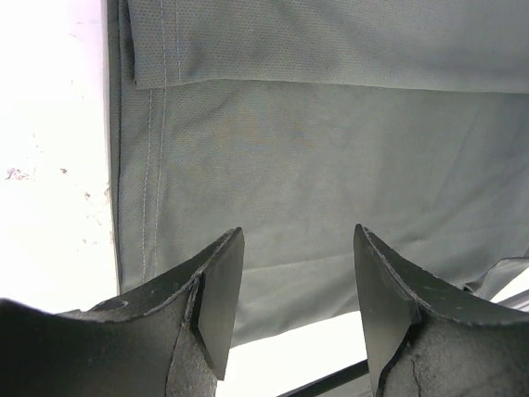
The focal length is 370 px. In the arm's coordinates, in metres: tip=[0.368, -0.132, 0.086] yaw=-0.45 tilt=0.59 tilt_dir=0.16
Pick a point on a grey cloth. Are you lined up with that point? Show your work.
Grey cloth: pixel (269, 119)
Spot straight below the gripper: (233, 162)
Error right in the image ≈ 0.023 m
Error up in the image ≈ 0.022 m
Image right, in the arm's axes = (cos(yaw), sin(yaw)) = (cos(-0.45), sin(-0.45)) = (0.900, -0.435)
Image up, in the arm's axes = (-sin(yaw), cos(yaw)) = (0.435, 0.900)
Move = error right × image right + error up × image up = 0.023 × (0.900, -0.435) + 0.022 × (0.435, 0.900) = (0.030, 0.010) m
Target = tip + move = (0.368, -0.132) + (0.030, 0.010) = (0.398, -0.122) m
Distance to move = √(0.030² + 0.010²) = 0.032 m
Lined up (within 0.02 m)? 0.032 ≥ 0.02, so no
